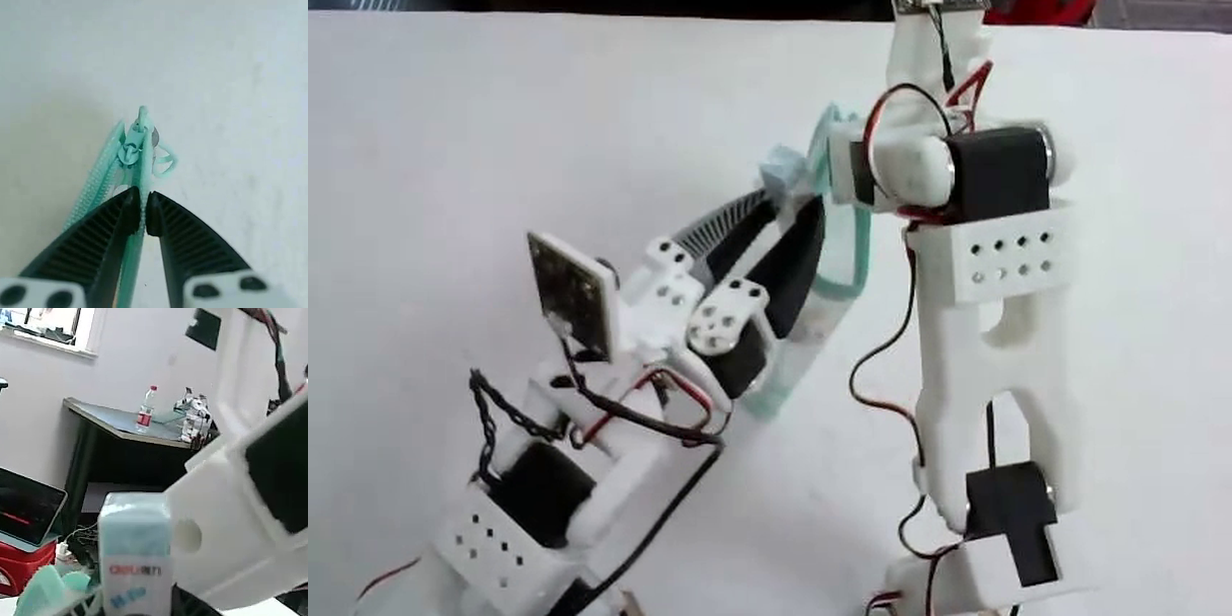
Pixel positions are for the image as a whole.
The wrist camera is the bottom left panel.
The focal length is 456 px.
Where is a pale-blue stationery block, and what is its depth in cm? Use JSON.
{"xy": [137, 559], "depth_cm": 11.3}
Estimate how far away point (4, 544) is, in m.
1.20
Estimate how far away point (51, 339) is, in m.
2.08
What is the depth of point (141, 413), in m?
2.13
